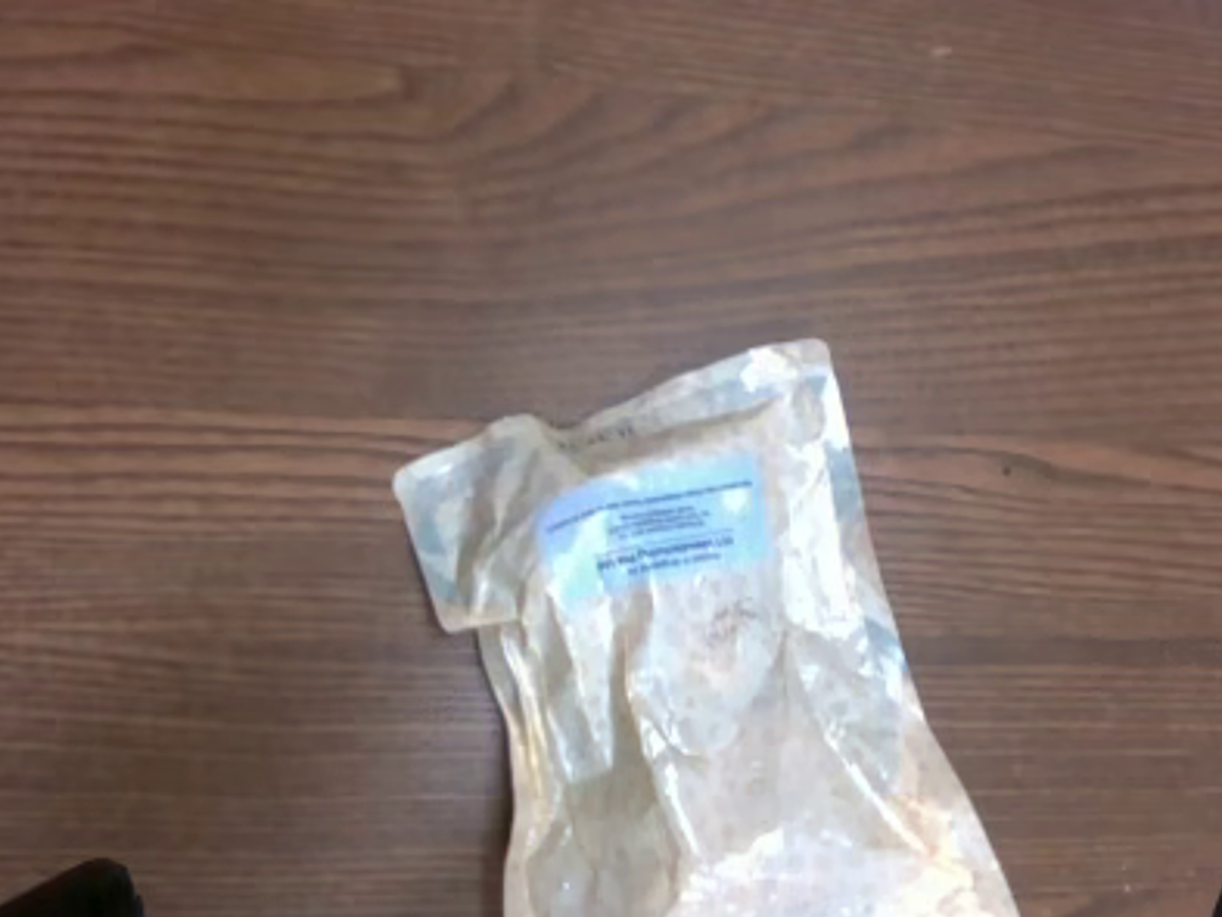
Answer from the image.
To pick up the label at (x=663, y=523), how wide is it across in inches?
A grasp on the label at (x=663, y=523) requires a jaw opening of about 1.3 inches.
Longest side of the label at (x=663, y=523) — how long in inches?
The longest visible dimension of the label at (x=663, y=523) is 2.9 inches.
Tell me the distance from the camera to the label at (x=663, y=523). (Unit: inches)
Along the camera's viewing axis, the label at (x=663, y=523) is 12.1 inches out.
